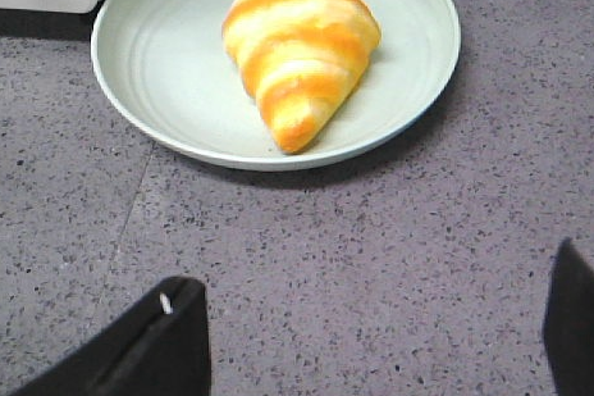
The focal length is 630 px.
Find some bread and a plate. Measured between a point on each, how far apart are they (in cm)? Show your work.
Bread: at (301, 35), depth ≈ 31.3 cm
Plate: at (164, 71), depth ≈ 34.9 cm
Gap in the image plane ≈ 8.0 cm
Depth gap = 34.9 - 31.3 = 3.6 cm
Total distance = √(gap in the image plane² + depth gap²) = √(8.0² + 3.6²) = 8.8 cm
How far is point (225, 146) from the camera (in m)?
0.313
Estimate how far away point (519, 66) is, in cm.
36.7
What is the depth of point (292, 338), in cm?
25.8
